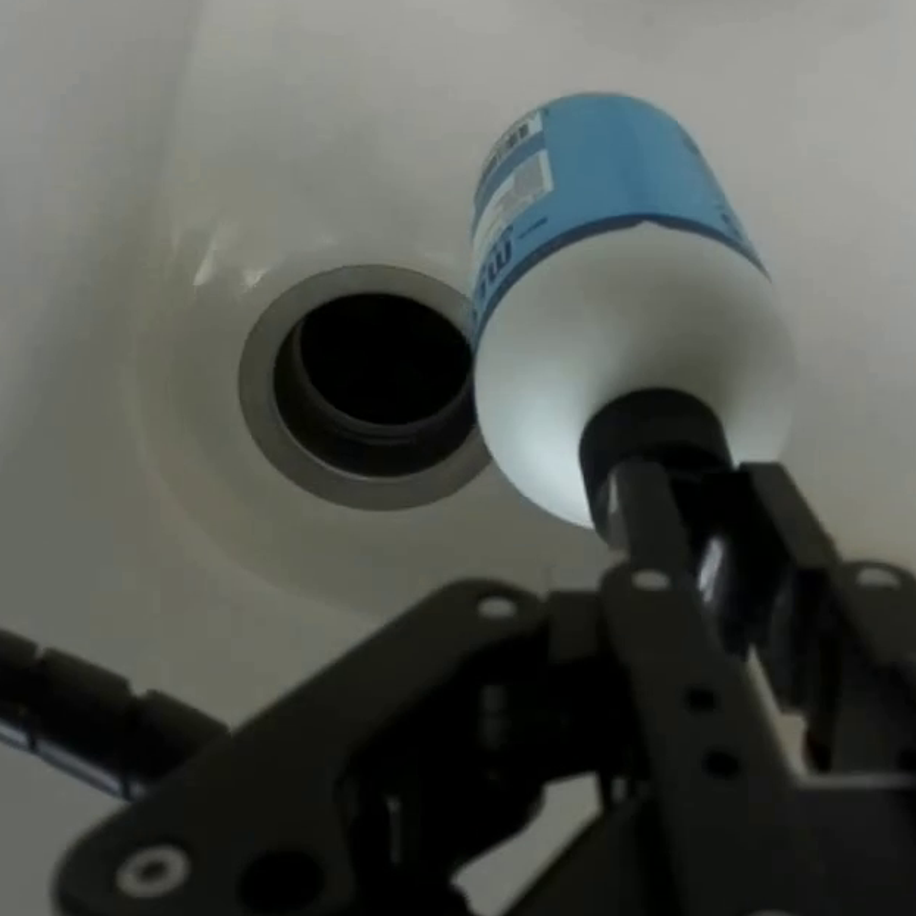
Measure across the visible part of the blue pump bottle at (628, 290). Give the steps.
Physical size ≈ 5.5 cm
Edge pixels: (473, 353), (750, 241)
Size in the image = √((750 - 473)² + (353 - 241)²) = 299 px
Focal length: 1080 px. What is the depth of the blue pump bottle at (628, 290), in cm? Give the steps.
Distance = focal length × physical size / size in the image = 1080 × 5.5 / 299 = 19.9 cm
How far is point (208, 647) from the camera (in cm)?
50.0
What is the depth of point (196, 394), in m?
0.442
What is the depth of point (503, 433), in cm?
20.6
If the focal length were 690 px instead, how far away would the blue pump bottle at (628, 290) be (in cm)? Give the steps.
Distance = focal length × physical size / size in the image = 690 × 5.5 / 299 = 12.7 cm
